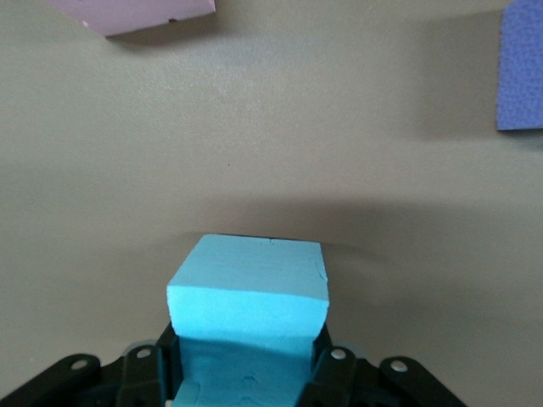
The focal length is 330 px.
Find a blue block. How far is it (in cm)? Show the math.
Position in the image: (248, 297)
Opposite edges: (171, 320), (324, 320)
Span in the image = 324 − 171 = 153 px
True span ≈ 6.0 cm
Depth = focal length × true span / span in the image = 330 × 6.0 / 153 = 12.9 cm
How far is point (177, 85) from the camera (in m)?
0.186
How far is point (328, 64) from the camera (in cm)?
17.8
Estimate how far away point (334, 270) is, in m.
0.194
